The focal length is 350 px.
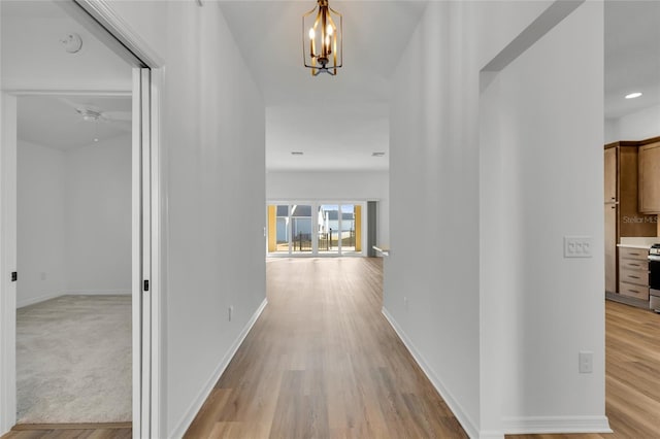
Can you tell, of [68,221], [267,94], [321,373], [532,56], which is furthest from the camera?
[68,221]

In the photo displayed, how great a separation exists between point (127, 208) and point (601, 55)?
253 inches

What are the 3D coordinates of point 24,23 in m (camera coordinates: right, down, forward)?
(-2.02, -1.30, 2.32)

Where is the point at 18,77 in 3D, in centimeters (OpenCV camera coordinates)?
(-188, -85, 211)

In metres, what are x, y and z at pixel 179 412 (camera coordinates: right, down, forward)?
(-0.87, 1.12, 2.03)

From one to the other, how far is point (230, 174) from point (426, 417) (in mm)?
2446

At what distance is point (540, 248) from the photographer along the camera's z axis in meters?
2.09

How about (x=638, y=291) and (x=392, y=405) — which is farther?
(x=638, y=291)

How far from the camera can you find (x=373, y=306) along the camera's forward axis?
509 cm

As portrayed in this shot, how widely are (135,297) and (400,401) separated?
71.4 inches

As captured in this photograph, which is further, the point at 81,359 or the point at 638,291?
the point at 638,291

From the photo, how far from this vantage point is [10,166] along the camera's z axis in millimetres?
2064

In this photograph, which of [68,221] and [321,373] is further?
[68,221]

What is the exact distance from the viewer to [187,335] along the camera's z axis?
7.09 ft

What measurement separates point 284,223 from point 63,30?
9.81 metres

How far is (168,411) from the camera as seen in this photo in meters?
1.89

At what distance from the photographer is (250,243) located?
13.3ft

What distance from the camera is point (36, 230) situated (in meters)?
5.22

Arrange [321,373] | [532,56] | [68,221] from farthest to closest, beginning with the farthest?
[68,221], [321,373], [532,56]

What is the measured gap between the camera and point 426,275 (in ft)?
9.27

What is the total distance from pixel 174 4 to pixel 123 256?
5068mm

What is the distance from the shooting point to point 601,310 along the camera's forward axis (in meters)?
2.10

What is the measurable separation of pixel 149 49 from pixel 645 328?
5492 mm
